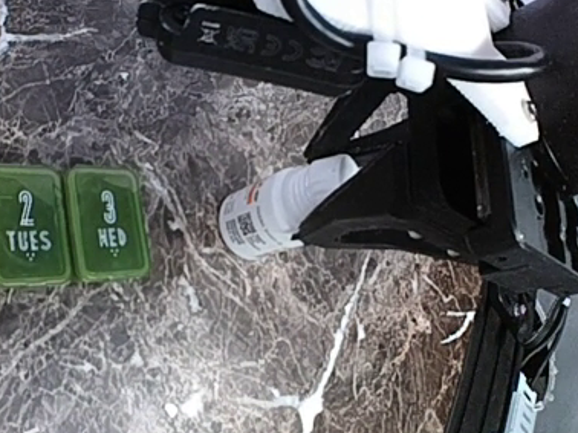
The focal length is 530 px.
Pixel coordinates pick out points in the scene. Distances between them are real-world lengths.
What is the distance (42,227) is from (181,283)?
7.3 centimetres

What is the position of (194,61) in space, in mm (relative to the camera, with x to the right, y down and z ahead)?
(-20, -33, 107)

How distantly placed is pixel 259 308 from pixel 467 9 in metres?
0.17

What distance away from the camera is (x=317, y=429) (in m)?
0.24

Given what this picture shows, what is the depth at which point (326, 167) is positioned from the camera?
8.11 inches

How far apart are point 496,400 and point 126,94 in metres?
0.34

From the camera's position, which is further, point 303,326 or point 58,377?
point 303,326

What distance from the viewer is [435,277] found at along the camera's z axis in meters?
0.35

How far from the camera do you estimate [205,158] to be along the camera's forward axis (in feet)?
0.80

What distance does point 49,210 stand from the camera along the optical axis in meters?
0.16

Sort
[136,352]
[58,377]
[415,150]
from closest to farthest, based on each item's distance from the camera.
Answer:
1. [415,150]
2. [58,377]
3. [136,352]

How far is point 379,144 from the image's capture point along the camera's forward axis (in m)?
0.20

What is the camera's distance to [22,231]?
0.15 meters

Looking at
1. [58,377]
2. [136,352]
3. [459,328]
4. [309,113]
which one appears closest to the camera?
[58,377]

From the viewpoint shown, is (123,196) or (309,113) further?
(309,113)

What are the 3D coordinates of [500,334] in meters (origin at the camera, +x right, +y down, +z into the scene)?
(0.173, 0.096, 0.398)

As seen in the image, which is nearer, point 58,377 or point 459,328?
point 58,377

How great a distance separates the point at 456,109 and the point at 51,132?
15.1cm

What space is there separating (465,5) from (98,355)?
0.17 m

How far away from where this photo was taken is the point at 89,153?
203mm

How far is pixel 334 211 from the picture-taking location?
0.17 m

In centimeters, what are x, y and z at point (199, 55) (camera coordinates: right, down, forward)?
(-1.8, -3.3, 10.5)

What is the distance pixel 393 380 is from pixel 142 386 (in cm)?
15.7
